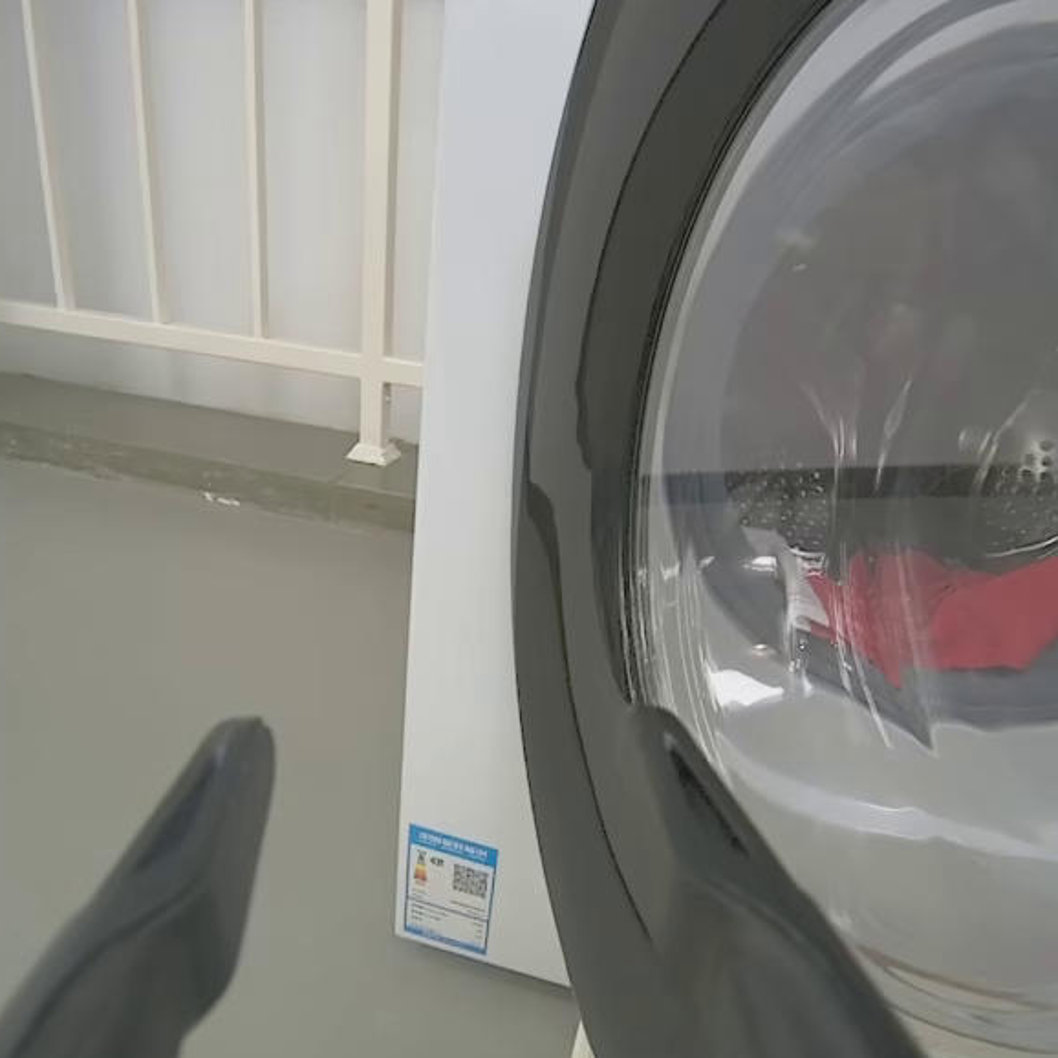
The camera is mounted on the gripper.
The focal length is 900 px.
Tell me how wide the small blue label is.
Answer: 6.3 cm
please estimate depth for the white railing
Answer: 112.9 cm
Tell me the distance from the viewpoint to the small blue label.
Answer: 60.6 cm
